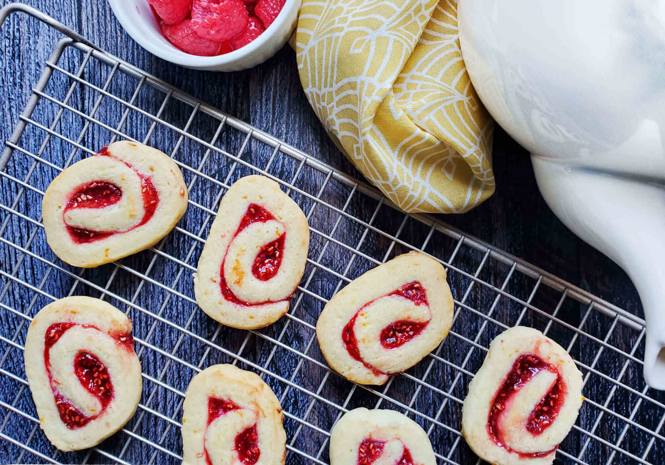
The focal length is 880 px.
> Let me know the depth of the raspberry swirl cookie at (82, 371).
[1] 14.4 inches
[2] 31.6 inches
[1]
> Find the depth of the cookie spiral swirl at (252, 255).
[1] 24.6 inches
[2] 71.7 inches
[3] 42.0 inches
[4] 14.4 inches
[4]
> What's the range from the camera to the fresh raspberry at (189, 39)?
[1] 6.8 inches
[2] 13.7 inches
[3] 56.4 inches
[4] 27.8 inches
[2]
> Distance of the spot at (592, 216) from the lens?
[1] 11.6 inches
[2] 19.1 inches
[1]
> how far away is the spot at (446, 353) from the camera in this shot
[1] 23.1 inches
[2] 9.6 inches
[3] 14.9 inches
[3]
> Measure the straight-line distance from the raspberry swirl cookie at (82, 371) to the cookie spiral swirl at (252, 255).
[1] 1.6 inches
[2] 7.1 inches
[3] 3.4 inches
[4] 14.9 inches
[3]
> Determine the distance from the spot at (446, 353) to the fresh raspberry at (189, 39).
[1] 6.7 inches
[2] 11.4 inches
[1]
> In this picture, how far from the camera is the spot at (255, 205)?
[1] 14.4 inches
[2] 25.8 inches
[1]
